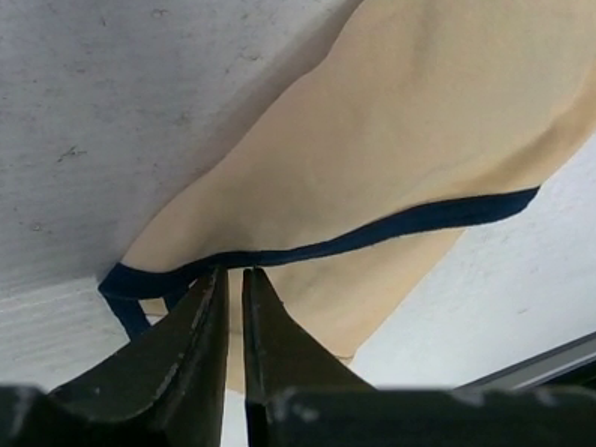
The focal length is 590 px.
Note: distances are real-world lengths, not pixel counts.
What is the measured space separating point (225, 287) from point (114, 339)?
4.0 centimetres

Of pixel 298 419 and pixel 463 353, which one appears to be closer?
pixel 298 419

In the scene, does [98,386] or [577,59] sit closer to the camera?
[98,386]

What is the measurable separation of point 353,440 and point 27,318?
0.133 m

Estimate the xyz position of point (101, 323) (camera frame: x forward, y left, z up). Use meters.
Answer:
(0.158, 0.054, -0.027)

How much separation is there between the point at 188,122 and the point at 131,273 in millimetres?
44

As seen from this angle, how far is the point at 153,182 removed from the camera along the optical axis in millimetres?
134

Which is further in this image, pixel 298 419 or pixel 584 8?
pixel 584 8

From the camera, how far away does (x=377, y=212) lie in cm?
17.3

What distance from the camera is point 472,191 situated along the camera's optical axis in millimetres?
186

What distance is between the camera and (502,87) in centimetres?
16.0

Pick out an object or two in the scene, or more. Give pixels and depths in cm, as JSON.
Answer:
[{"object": "underwear", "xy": [457, 99], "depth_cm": 15.6}]

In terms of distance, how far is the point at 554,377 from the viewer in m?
0.364

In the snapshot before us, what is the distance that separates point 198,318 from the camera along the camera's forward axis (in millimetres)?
106

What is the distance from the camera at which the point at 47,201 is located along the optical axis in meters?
0.124

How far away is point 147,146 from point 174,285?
0.044 metres

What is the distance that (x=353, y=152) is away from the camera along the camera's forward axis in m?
0.153

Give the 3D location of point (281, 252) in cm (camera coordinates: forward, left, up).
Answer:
(16.8, 0.5, -0.8)
